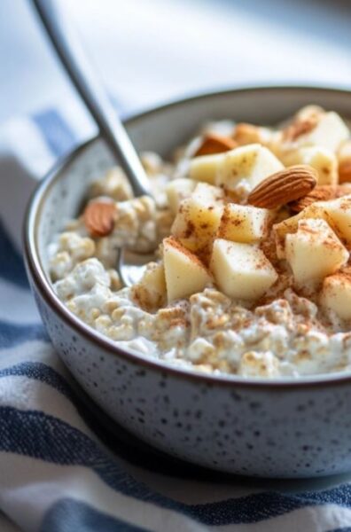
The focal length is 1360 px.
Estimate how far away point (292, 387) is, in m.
0.337
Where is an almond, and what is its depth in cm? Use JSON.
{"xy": [284, 187], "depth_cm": 39.1}
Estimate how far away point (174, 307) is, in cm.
37.6
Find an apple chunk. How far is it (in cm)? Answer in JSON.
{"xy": [199, 217], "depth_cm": 39.5}
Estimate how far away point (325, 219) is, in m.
0.384
